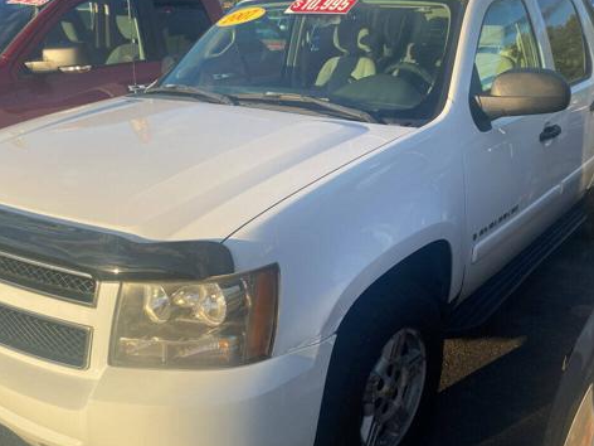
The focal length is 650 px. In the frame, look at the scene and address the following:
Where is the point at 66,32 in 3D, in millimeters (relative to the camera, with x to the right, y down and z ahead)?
(-1854, -1531, 5326)

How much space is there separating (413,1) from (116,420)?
2.31 m

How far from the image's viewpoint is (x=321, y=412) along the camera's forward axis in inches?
74.2

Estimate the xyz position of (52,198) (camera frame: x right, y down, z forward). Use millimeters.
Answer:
(-734, -73, 1982)

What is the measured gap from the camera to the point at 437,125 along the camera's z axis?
8.14 ft

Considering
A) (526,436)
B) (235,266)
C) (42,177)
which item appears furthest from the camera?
(526,436)

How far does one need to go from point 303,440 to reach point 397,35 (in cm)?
199

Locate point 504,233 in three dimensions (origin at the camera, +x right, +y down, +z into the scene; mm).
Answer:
(973, 50, 3024)

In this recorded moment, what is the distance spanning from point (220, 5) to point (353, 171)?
196 inches

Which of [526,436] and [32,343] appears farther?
[526,436]

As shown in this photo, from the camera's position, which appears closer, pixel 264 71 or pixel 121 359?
pixel 121 359

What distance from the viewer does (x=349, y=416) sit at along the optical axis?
2.00 meters

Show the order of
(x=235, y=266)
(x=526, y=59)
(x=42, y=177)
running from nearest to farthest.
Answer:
1. (x=235, y=266)
2. (x=42, y=177)
3. (x=526, y=59)

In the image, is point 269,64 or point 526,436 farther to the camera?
point 269,64

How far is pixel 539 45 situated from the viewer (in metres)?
3.45

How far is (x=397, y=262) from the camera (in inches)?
83.0

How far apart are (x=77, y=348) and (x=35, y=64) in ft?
12.4

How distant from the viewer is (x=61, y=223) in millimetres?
1849

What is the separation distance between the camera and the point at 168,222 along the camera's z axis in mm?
1795

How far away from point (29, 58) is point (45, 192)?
3.43 metres

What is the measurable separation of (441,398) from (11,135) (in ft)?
7.18

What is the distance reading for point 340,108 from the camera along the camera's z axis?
2697mm

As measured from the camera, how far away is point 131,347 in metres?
1.70
